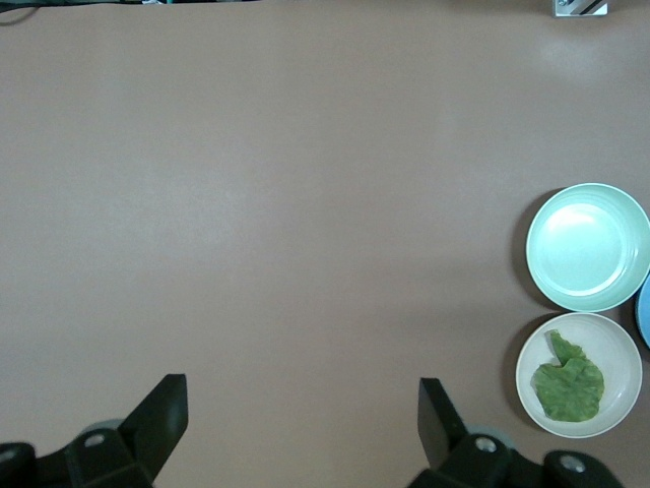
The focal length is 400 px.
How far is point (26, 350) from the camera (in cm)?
60.6
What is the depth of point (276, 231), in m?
0.609
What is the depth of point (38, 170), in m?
0.597
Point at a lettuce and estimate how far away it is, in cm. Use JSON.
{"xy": [569, 381], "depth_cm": 60.4}
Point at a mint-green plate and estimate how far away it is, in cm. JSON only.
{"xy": [589, 247], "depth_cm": 61.3}
